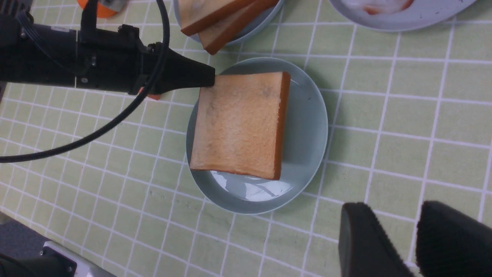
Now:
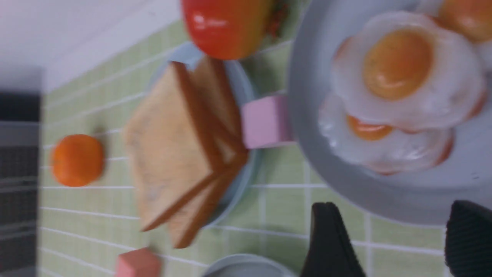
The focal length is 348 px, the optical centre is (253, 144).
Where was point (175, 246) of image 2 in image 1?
[206, 48]
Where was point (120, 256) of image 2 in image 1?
hidden
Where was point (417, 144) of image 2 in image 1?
out of view
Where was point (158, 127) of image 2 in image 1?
out of view
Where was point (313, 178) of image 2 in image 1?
[321, 19]
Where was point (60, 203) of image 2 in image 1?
hidden
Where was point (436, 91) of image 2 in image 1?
out of view
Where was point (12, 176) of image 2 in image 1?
out of view
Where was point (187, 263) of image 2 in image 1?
hidden
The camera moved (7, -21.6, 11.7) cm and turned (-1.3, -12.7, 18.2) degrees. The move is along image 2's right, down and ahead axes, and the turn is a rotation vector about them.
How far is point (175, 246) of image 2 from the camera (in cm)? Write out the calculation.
Same point in image 1: (206, 48)
Lens distortion: small
Corrected for the turn = (206, 48) rotated by (1.3, 12.7, -18.2) degrees = (253, 48)
Parallax in y = 48 - 246 = -198 px
Pixels from centre = 48 - 144 = -96 px
Depth = (focal length * move down - pixels from centre * move ahead) / parallax = (348 * (-21.6) - (-96) * 11.7) / (-198) = (-7516.8 - (-1123.2)) / (-198) = -6393.6 / (-198) = 32.3 cm
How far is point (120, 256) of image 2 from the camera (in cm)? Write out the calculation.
Same point in image 1: hidden, so can't triangulate
Depth ~ 40.6 cm
